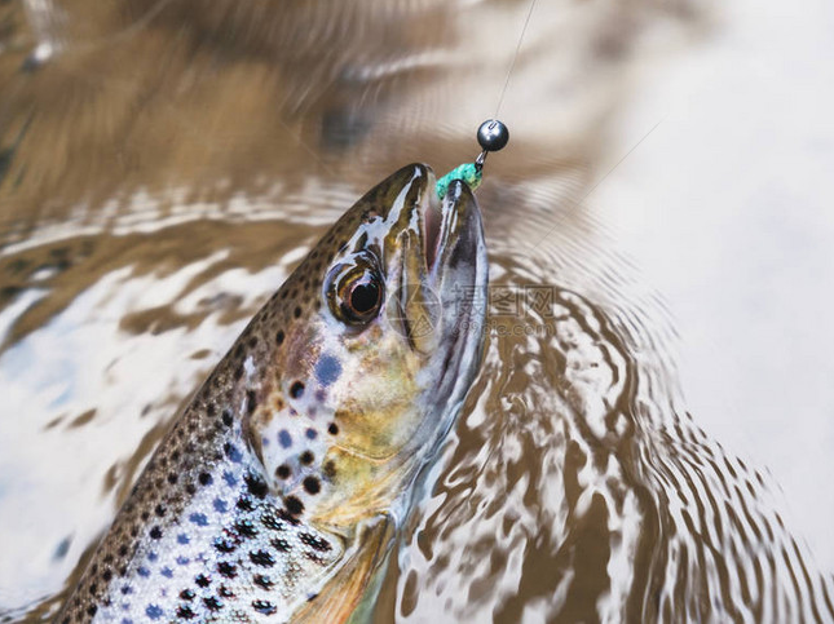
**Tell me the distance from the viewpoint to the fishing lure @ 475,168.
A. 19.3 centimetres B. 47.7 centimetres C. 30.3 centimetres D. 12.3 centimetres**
A

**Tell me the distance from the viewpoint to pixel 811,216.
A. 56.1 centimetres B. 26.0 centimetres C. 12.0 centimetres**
B

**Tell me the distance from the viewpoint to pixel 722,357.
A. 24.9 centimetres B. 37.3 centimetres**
A

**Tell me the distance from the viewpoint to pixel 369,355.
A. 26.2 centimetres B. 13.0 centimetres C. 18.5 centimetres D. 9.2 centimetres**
C

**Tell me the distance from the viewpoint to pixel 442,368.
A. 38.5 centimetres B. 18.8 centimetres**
B

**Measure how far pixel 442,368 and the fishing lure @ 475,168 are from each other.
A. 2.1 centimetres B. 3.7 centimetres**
B

